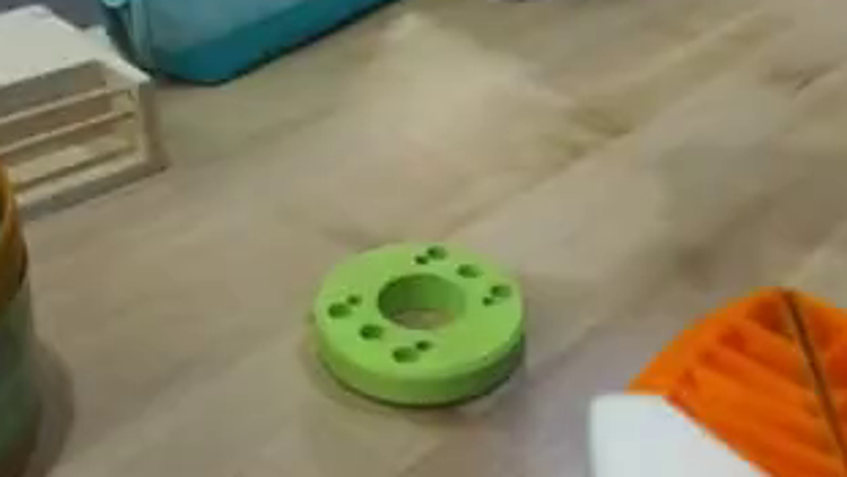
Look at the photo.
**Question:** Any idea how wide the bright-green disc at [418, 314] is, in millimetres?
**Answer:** I'd say 84 mm.

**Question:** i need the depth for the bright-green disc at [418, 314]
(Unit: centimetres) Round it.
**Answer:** Close to 43 cm.

